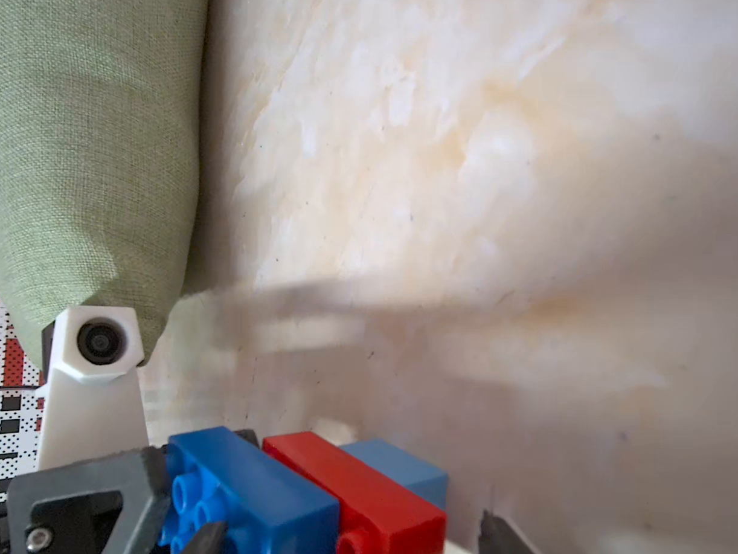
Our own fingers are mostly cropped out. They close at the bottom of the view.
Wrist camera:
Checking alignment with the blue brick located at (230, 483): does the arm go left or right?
left
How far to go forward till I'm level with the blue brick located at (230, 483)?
~13 mm
